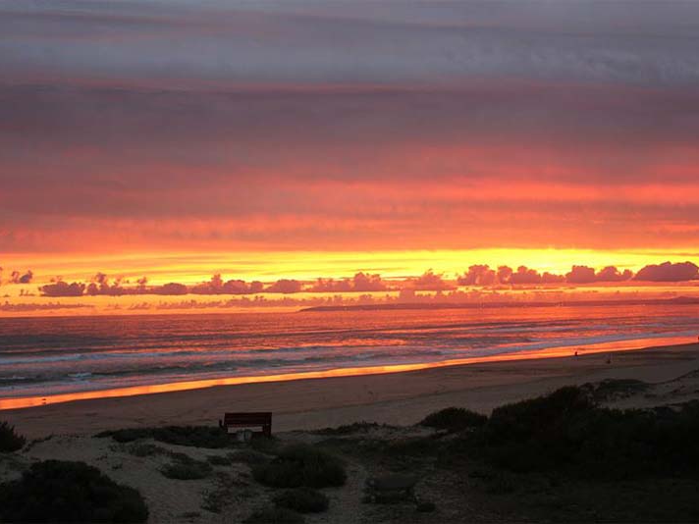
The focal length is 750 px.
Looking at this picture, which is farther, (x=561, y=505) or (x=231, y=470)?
(x=231, y=470)

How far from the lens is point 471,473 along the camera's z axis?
45.1ft

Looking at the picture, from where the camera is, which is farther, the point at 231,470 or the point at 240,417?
the point at 240,417

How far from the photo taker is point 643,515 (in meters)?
10.3

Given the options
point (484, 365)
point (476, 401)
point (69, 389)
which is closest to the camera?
point (476, 401)

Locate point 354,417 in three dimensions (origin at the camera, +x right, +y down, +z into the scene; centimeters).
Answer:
(18, 510, 2455)

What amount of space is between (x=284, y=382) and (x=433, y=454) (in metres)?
22.6

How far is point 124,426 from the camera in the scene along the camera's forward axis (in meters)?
23.4

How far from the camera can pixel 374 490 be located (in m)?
12.7

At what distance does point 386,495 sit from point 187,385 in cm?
2674

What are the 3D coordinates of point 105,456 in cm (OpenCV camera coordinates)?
(-416, 333, 1285)

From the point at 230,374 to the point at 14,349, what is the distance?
31.4 metres

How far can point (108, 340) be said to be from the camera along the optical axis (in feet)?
252

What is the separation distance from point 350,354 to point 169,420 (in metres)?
32.7

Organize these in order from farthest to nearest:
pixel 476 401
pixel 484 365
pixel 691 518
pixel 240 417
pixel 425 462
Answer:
pixel 484 365
pixel 476 401
pixel 240 417
pixel 425 462
pixel 691 518

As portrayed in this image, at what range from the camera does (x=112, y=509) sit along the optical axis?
978cm

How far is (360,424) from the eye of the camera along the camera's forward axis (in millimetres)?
20341

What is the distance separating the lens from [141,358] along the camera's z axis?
55.0 metres

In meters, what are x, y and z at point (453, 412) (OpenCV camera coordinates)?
(2.66, 3.88, 19.25)

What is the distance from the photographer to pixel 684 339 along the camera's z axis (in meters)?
64.5

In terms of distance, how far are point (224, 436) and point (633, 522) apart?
32.9 ft

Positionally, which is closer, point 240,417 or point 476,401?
point 240,417

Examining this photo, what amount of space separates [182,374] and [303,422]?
68.0 feet
